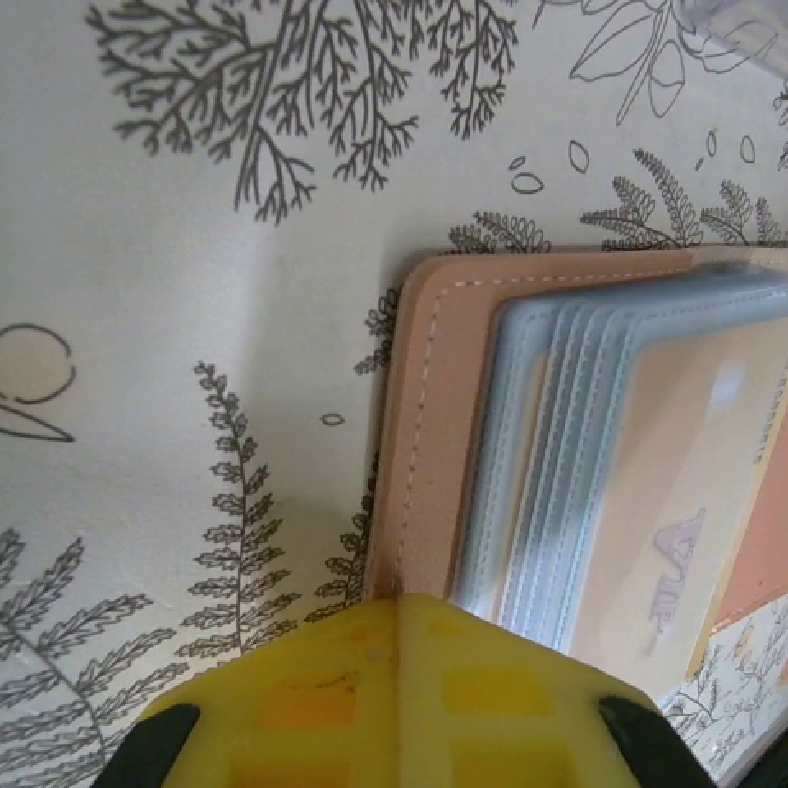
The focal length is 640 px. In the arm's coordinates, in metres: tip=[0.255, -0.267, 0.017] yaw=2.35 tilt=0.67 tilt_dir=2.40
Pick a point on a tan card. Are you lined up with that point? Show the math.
Tan card: pixel (677, 493)
Going straight down, the gripper lands at: (381, 613)
Gap right in the picture ≈ 0.055 m
Gap up in the picture ≈ 0.007 m
Picture right, in the arm's axes = (cos(yaw), sin(yaw)) = (cos(2.35), sin(2.35)) = (-0.703, 0.711)
Picture up, in the arm's axes = (-sin(yaw), cos(yaw)) = (-0.711, -0.703)
Move = gap right * picture right + gap up * picture up = 0.055 * (-0.703, 0.711) + 0.007 * (-0.711, -0.703) = (-0.044, 0.034) m
New position = tip + move = (0.255, -0.267) + (-0.044, 0.034) = (0.211, -0.233) m
Distance to move = sqrt((-0.044)^2 + 0.034^2) = 0.056 m
Lined up (within 0.02 m)? 0.056 >= 0.02, so no
